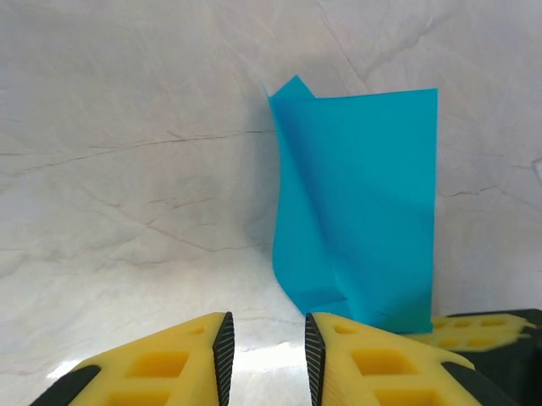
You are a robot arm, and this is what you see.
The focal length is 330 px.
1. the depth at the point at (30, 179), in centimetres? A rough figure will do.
13 centimetres.
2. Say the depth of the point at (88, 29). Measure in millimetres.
137 millimetres.
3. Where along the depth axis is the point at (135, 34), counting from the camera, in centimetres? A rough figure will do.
14 centimetres.
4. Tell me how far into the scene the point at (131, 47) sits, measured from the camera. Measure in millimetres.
140 millimetres.
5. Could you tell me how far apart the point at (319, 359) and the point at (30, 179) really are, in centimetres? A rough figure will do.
13 centimetres.
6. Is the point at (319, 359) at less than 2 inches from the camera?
No.
